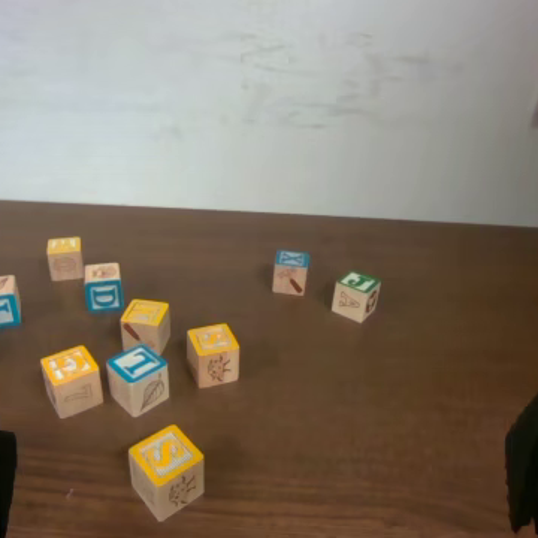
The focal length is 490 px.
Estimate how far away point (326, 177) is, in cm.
61.2
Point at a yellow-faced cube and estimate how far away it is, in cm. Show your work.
Pixel: (166, 458)
Edge pixels: (147, 439), (188, 503)
Size in pixels = √((188 - 147)² + (503 - 439)²) = 76 px
Actual size ≈ 4.2 cm
Distance = focal length × actual size / size in pixels = 490 × 4.2 / 76 = 27.1 cm
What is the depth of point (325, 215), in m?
0.638
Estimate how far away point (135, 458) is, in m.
0.258
